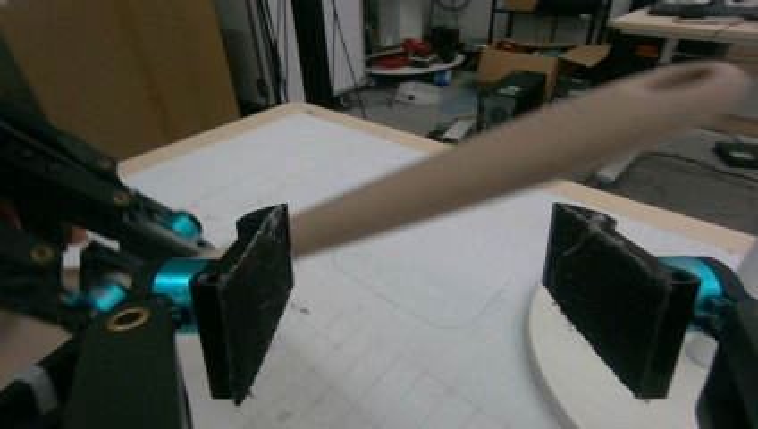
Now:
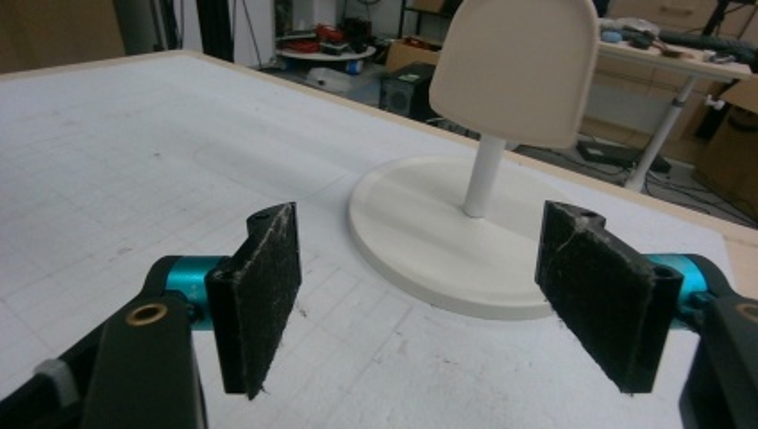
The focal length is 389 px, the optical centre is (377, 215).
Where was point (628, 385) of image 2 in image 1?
on the gripper
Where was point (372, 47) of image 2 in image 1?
[461, 55]
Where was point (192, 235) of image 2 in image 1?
[351, 387]
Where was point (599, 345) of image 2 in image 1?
on the gripper
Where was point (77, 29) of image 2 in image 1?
[196, 77]
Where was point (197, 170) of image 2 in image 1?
[339, 281]
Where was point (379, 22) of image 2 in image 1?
[467, 27]
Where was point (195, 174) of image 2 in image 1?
[338, 286]
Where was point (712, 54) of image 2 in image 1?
out of view
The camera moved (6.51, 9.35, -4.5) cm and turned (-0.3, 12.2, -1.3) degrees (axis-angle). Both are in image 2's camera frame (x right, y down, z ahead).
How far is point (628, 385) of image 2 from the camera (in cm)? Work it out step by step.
Match in image 1: it moves with the camera, so can't triangulate
Depth by eye ≈ 7.1 cm
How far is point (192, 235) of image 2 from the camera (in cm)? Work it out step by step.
Match in image 1: (351, 387)
Lens distortion: small
With the camera's turn undone = (351, 387) rotated by (0.3, -12.2, 1.3) degrees = (261, 390)
Disparity in y = 390 − 235 = 155 px
Pixels from centre = 390 − 215 = 175 px
Depth = (focal length × move down − pixels from centre × move ahead) / disparity = (389 × 9.35 − 175 × (-4.5)) / 155 = (3637.15 − (-787.5)) / 155 = 4424.65 / 155 = 28.5 cm
